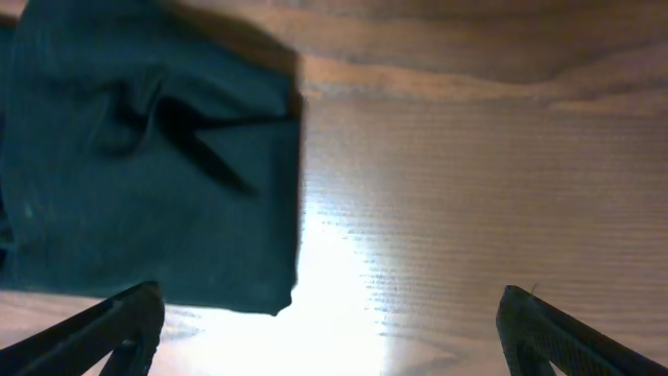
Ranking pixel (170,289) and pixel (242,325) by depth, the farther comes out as pixel (242,325).
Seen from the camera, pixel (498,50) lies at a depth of 199 mm.
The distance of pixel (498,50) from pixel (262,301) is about 214 mm.
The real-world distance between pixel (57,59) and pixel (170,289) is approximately 154 mm.
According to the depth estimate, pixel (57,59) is 196 mm from the camera.
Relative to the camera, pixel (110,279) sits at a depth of 221 mm.
